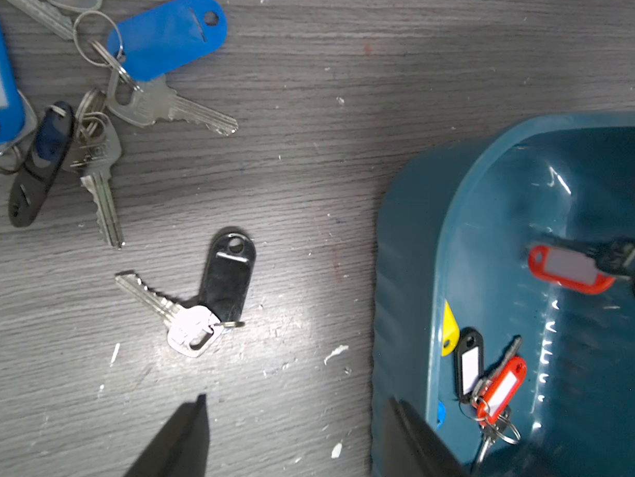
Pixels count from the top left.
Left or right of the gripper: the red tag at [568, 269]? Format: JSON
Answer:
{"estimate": "right"}
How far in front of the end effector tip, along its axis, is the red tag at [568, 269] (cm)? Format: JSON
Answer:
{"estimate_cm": 9.8}
